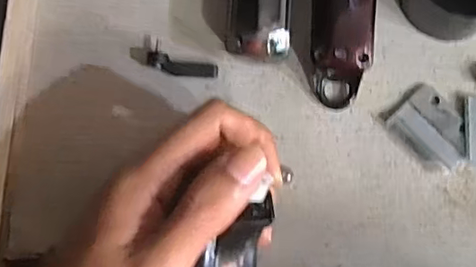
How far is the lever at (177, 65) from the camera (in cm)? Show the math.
Endpoints: (145, 58), (218, 75)
Physical size ≈ 4.5 cm
Apparent size = √((218 − 145)² + (75 − 58)²) = 75 px
Focal length ≈ 540 px
Distance from the camera = focal length × physical size / apparent size = 540 × 4.5 / 75 = 32.4 cm
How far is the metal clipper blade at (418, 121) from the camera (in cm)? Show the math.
Endpoints: (400, 98), (463, 162)
Physical size ≈ 5.3 cm
Apparent size = √((463 − 400)² + (162 − 98)²) = 90 px
Distance from the camera = focal length × physical size / apparent size = 540 × 5.3 / 90 = 31.8 cm
